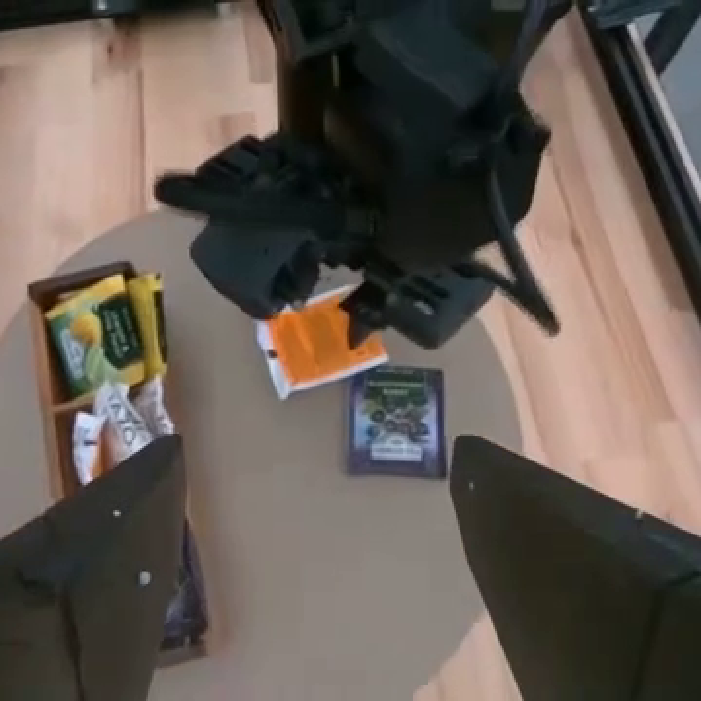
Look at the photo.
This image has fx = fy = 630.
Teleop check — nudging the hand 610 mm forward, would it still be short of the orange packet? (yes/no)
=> No.
